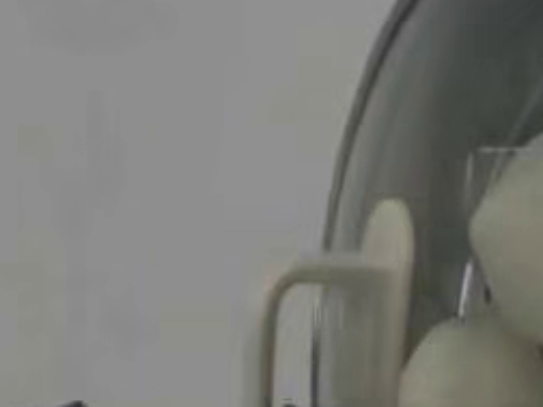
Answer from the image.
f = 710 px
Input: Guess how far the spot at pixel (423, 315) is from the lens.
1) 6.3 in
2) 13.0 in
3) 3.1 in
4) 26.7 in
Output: 2)
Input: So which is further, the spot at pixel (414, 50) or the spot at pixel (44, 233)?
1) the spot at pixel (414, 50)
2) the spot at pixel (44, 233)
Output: 2)
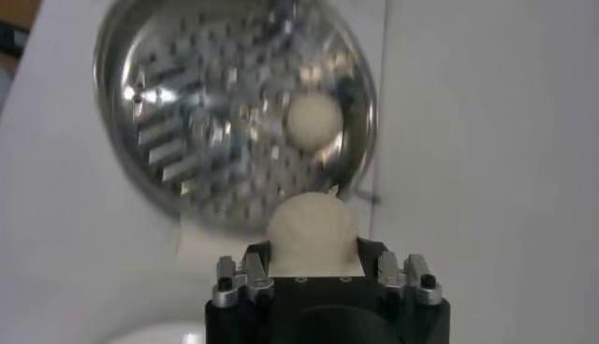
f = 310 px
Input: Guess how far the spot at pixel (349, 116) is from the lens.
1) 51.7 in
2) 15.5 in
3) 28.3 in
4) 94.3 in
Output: 2)
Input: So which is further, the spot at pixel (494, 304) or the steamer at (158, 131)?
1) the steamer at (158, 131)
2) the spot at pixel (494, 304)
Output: 2)
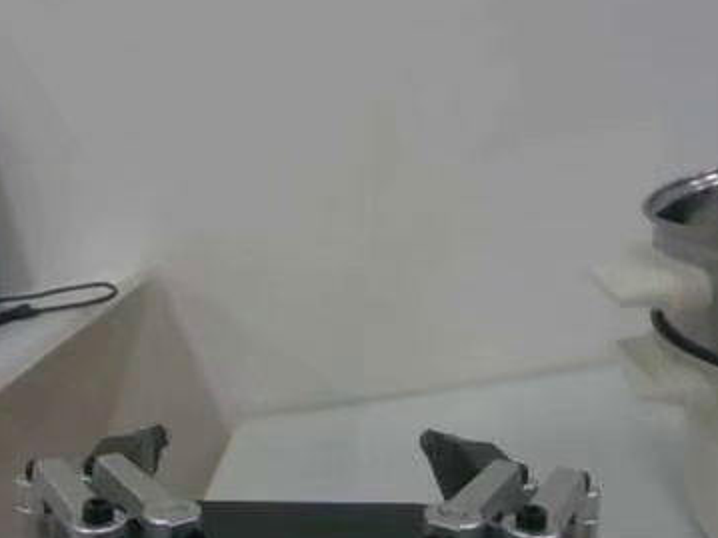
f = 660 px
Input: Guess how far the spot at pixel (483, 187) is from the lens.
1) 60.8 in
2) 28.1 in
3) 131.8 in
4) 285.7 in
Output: 2)
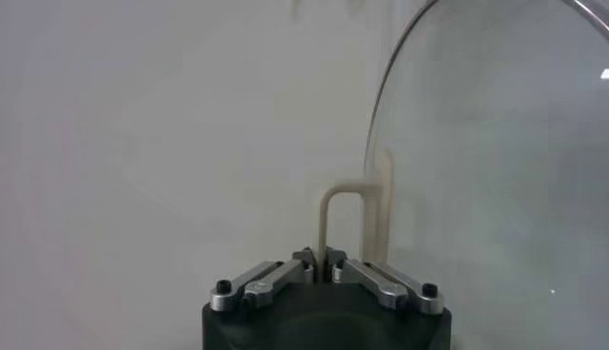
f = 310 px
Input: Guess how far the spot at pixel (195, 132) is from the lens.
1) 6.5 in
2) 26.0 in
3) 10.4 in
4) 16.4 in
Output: 4)
